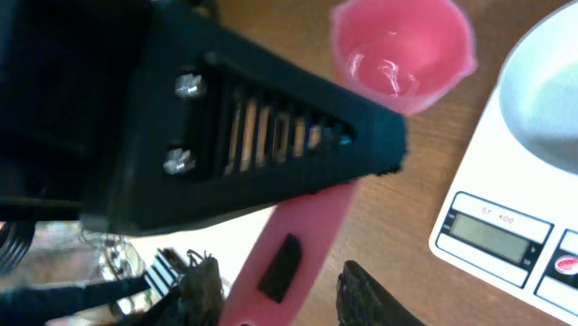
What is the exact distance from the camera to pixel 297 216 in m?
0.094

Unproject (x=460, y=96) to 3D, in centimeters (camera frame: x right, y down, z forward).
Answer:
(17.0, -6.6, 30.2)

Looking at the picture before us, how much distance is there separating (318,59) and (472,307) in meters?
0.332

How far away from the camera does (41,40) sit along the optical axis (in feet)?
0.203

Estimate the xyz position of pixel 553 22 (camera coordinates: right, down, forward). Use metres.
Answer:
(0.172, -0.092, 0.200)

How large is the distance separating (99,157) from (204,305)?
46 mm

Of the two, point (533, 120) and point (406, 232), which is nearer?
point (533, 120)

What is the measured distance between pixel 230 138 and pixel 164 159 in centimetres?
1.9

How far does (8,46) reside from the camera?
0.193 ft

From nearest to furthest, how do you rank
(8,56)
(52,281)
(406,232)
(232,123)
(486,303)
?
(8,56) → (232,123) → (486,303) → (406,232) → (52,281)

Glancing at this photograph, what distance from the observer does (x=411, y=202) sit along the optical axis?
1.014 feet

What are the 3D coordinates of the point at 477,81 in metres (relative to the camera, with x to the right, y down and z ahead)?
(0.182, -0.078, 0.296)

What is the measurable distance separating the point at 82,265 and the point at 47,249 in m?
0.240

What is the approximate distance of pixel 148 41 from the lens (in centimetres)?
8.0

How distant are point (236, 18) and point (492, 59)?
1.412 ft

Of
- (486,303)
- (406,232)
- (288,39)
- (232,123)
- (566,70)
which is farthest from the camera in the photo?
(288,39)

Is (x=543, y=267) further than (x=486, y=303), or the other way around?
(x=486, y=303)

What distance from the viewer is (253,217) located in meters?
0.433

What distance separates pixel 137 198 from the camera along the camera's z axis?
73 mm

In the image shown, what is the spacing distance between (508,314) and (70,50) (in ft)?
1.071

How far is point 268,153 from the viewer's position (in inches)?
3.36

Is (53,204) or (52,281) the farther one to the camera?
(52,281)

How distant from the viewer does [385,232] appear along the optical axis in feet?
1.045
